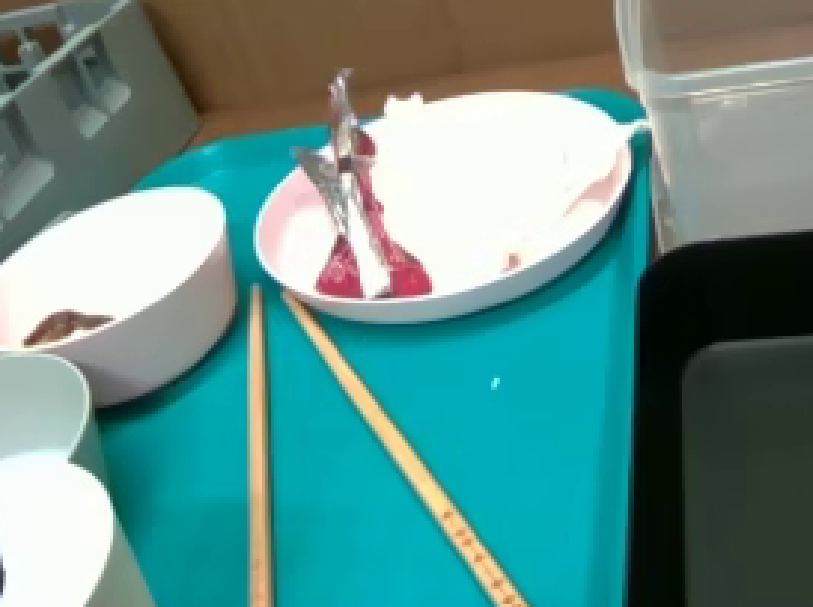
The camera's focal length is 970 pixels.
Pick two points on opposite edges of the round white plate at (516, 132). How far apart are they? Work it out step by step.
Physical size ~ 18.1 cm
Opposite edges: (264, 266), (631, 152)
Size in the image = sqrt((631 - 264)**2 + (266 - 152)**2) = 384 px
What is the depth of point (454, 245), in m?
0.455
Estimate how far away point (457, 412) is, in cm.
36.0
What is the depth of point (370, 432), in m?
0.360
